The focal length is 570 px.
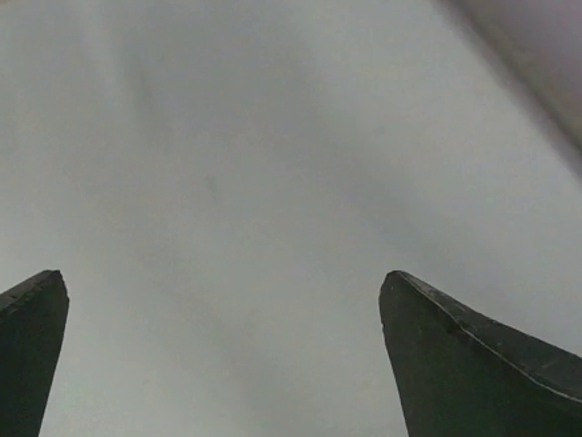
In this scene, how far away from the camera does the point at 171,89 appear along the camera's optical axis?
19.81 inches

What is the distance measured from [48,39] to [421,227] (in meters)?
0.400

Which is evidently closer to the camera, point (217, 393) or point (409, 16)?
point (217, 393)

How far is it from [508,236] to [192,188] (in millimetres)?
236

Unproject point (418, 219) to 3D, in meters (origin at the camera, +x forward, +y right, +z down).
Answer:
(0.431, 0.091, 0.001)

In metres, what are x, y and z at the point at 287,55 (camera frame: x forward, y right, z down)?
(0.509, -0.005, -0.144)

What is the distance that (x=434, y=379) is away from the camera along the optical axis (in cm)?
11.7

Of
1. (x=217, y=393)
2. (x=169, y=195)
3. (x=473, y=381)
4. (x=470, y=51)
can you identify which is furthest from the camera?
(x=470, y=51)

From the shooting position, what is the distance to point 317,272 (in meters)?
0.418

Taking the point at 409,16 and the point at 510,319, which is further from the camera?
the point at 409,16

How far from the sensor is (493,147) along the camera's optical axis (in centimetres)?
45.3

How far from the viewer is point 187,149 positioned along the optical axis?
0.472 m

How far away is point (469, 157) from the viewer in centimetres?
45.0

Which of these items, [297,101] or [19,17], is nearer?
[297,101]

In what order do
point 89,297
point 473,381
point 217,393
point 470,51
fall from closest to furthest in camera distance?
1. point 473,381
2. point 217,393
3. point 89,297
4. point 470,51

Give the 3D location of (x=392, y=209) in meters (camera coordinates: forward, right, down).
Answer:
(0.435, 0.073, -0.006)

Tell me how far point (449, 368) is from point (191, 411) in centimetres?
30.5

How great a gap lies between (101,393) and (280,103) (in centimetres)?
27.0

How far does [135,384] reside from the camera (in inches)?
15.36

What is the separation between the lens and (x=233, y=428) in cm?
37.4

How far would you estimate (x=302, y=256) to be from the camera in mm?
424

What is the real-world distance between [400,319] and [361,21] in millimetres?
430

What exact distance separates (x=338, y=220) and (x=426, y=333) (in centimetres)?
31.3
